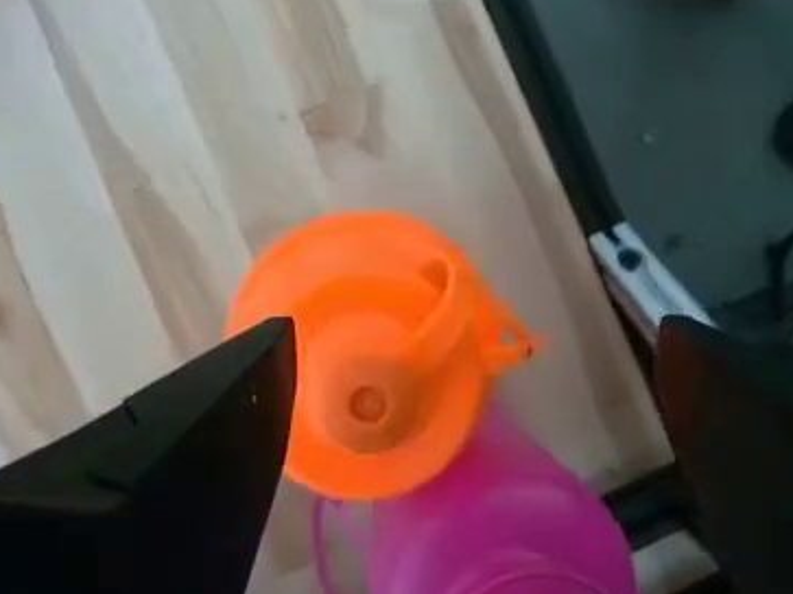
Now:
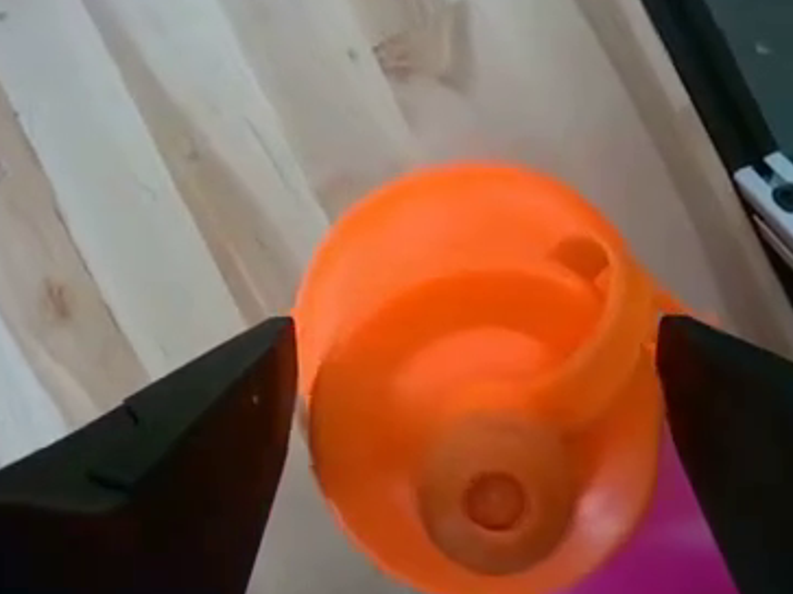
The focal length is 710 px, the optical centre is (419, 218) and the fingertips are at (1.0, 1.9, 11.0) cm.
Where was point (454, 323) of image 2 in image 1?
[355, 309]
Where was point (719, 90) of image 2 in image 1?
[581, 171]
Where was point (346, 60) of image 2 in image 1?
[277, 120]
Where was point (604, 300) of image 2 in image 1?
[443, 295]
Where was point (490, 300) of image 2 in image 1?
[379, 296]
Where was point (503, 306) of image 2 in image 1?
[387, 301]
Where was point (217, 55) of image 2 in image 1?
[164, 106]
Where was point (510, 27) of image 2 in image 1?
[416, 106]
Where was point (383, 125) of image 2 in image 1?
[305, 178]
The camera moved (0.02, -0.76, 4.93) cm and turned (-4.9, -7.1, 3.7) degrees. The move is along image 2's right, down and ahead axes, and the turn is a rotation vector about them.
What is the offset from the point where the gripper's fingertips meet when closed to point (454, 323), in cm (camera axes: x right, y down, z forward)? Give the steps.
Same point in image 1: (355, 309)
Lens distortion: small
Corrected for the turn = (355, 309) rotated by (4.9, 7.1, -3.7) degrees = (447, 249)
Disparity in y = 249 - 323 = -74 px
Pixels from centre = 249 - 218 = 31 px
Depth = (focal length * move down - pixels from centre * move ahead) / disparity = (710 * (-0.76) - 31 * 4.93) / (-74) = (-539.6 - 152.83) / (-74) = -692.43 / (-74) = 9.4 cm
Right of the camera = (x - centre x) * depth / focal length = (454 - 419) * 9.4 / 710 = 0.5 cm
Down from the camera = (y - centre y) * depth / focal length = (323 - 218) * 9.4 / 710 = 1.4 cm
Offset = (right, down, depth) - fingertips = (0.5, 1.4, 9.4) - (1.0, 1.9, 11.0) = (-0.5, -0.5, -1.6) cm
Is that point where the fingertips would close? maybe
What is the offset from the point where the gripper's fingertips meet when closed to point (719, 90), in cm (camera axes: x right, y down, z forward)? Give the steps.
Same point in image 1: (581, 171)
Lens distortion: small
Corrected for the turn = (581, 171) rotated by (4.9, 7.1, -3.7) degrees = (673, 93)
Disparity in x = 673 - 719 = -46 px
Pixels from centre = 673 - 419 = 254 px
Depth = (focal length * move right - pixels from centre * move ahead) / disparity = (710 * 0.02 - 254 * 4.93) / (-46) = (14.2 - 1252.22) / (-46) = -1238.02 / (-46) = 26.9 cm
Right of the camera = (x - centre x) * depth / focal length = (719 - 419) * 26.9 / 710 = 11.4 cm
Down from the camera = (y - centre y) * depth / focal length = (90 - 218) * 26.9 / 710 = -4.8 cm
Offset = (right, down, depth) - fingertips = (11.4, -4.8, 26.9) - (1.0, 1.9, 11.0) = (10.4, -6.7, 15.9) cm
Is that point where the fingertips would close? no
